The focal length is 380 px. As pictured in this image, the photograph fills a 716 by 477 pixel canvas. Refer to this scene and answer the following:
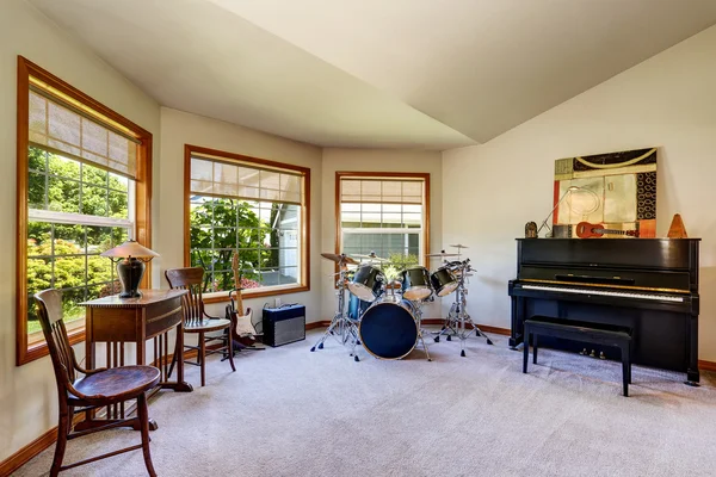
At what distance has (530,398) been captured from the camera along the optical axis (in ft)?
9.29

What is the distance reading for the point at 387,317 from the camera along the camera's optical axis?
3.70 metres

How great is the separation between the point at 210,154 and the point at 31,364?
2485 millimetres

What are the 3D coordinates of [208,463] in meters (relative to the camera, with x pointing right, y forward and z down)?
(-0.79, 2.00, 1.18)

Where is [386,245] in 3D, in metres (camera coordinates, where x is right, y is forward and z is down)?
(0.39, 5.26, 0.09)

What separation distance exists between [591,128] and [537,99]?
0.66 meters

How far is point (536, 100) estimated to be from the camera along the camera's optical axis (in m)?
4.07

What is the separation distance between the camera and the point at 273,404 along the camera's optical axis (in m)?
2.72

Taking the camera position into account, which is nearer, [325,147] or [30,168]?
[30,168]

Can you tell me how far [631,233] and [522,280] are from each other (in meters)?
1.12

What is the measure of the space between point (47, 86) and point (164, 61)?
769mm

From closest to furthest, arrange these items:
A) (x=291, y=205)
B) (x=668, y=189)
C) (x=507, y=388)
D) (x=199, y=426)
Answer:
(x=199, y=426) → (x=507, y=388) → (x=668, y=189) → (x=291, y=205)

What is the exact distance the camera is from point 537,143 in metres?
4.44

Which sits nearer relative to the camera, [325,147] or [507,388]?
[507,388]

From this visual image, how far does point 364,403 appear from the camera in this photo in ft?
9.00

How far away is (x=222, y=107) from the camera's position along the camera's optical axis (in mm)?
3693

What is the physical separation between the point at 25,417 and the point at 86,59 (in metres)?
2.24

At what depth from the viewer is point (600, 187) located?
12.9ft

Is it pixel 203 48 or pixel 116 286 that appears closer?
pixel 203 48

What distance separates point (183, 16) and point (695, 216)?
4437 millimetres

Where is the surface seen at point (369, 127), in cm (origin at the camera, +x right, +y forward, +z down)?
(13, 421, -123)

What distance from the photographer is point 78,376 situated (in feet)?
8.70

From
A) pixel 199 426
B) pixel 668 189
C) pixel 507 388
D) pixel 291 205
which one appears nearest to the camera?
pixel 199 426
